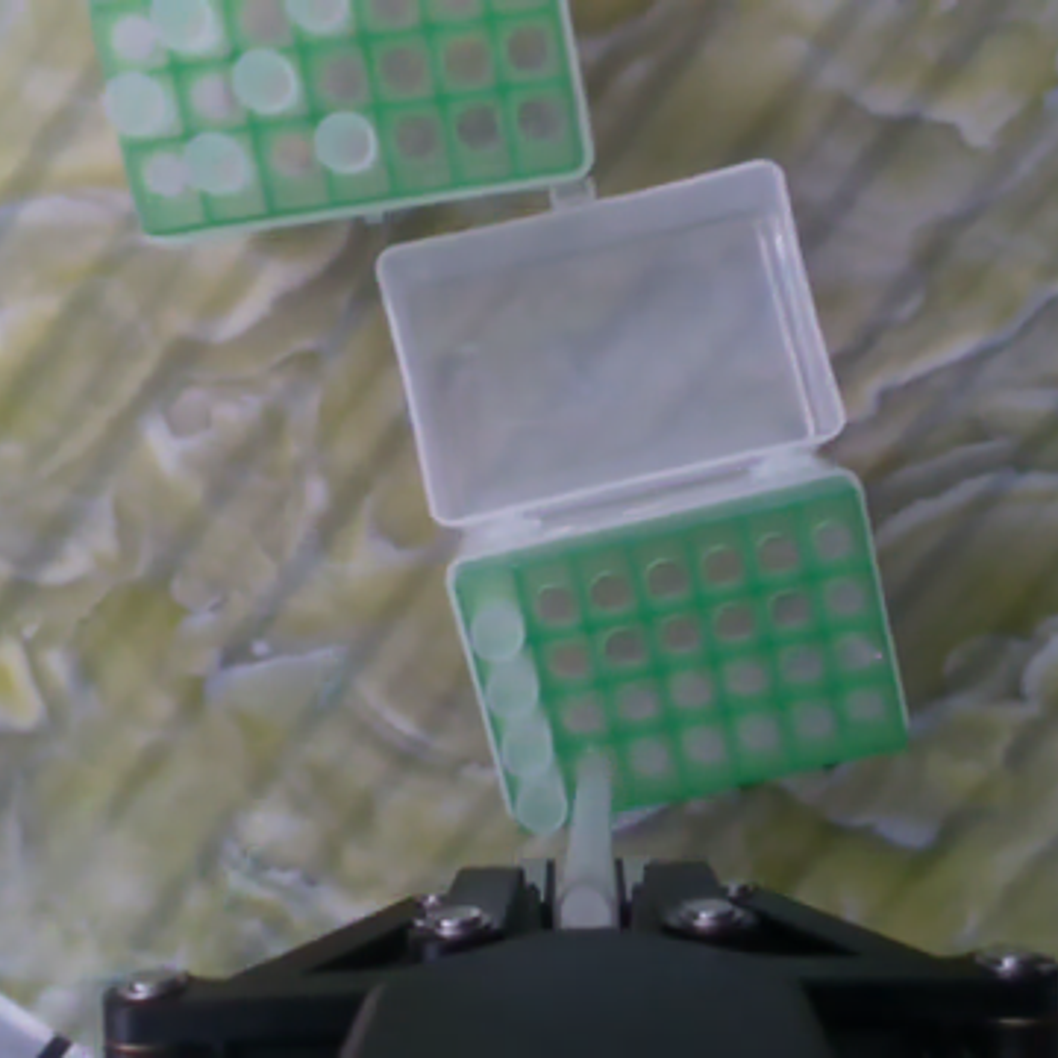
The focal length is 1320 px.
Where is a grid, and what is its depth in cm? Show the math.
Location: (301, 113)
Edges: (110, 117), (586, 117)
Apparent size = 586 - 110 = 476 px
True size ≈ 12.3 cm
Depth = focal length · true size / apparent size = 1320 · 12.3 / 476 = 34.1 cm
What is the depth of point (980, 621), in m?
0.531
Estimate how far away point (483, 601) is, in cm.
38.7
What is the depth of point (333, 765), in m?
0.533
